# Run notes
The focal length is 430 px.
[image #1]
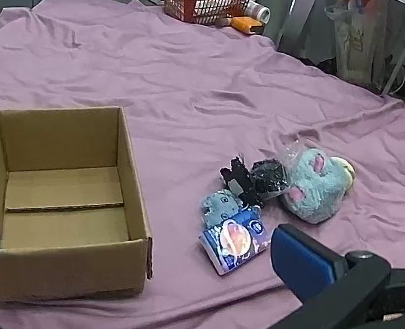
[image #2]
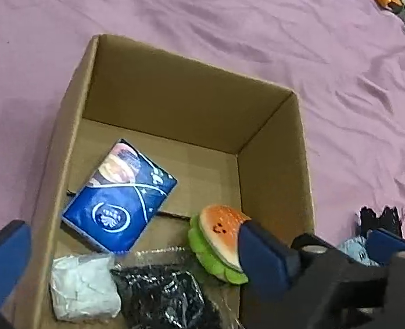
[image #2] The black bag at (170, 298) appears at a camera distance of 0.263 meters.
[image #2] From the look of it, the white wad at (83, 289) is 0.249 meters from the camera.
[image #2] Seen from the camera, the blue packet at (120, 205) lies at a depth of 0.290 meters.
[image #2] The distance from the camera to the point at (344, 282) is 0.090 meters.
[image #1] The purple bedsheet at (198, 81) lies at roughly 0.729 meters from the camera.
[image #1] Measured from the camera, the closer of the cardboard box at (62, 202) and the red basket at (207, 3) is the cardboard box.
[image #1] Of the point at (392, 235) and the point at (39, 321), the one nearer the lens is the point at (39, 321).
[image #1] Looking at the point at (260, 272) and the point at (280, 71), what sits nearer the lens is the point at (260, 272).
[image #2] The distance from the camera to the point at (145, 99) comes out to 0.326 meters.
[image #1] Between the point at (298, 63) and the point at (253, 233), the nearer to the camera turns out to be the point at (253, 233).
